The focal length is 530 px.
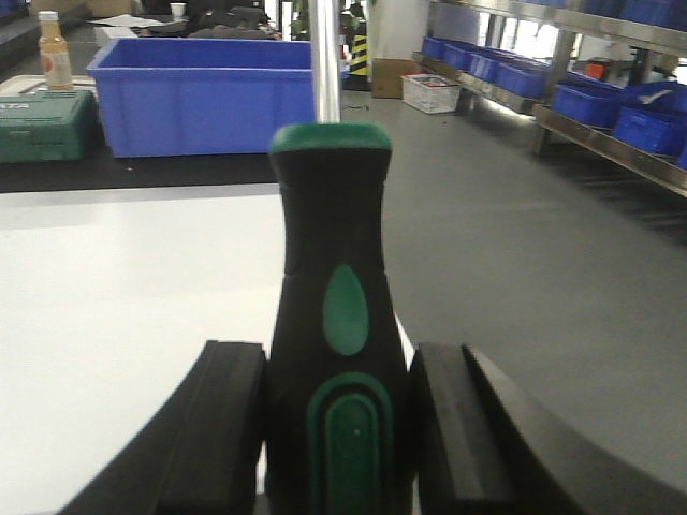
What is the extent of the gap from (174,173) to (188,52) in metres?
0.386

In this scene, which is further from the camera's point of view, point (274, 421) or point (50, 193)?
point (50, 193)

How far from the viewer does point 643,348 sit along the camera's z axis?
6.013 ft

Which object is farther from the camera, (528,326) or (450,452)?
(528,326)

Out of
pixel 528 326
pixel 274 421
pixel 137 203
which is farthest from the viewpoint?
pixel 528 326

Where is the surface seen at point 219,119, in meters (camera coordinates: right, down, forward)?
(-0.240, -0.235, 1.038)

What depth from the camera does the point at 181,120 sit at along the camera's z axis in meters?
1.024

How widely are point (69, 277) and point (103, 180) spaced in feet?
1.055

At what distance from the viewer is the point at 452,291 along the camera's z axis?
209.0 centimetres

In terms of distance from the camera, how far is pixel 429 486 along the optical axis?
3.32 inches

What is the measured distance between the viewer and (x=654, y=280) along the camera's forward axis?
224.3 cm

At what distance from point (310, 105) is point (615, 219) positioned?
225.3 centimetres

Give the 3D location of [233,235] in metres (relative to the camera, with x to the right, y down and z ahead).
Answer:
(-0.179, -0.008, 0.869)

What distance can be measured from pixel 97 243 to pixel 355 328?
2.714ft

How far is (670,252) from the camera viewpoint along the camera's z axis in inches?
97.04

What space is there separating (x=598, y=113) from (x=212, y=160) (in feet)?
8.524

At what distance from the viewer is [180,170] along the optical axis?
1047 mm

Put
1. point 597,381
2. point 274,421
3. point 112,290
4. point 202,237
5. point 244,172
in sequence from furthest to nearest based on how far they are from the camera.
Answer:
point 597,381, point 244,172, point 202,237, point 112,290, point 274,421

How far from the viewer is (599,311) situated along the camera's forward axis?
2.017 meters

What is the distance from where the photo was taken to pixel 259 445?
0.305ft

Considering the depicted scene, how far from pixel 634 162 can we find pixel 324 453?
2.941 m

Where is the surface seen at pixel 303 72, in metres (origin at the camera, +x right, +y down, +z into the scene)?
(-0.075, -0.318, 1.009)

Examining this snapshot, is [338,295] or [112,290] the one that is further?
[112,290]
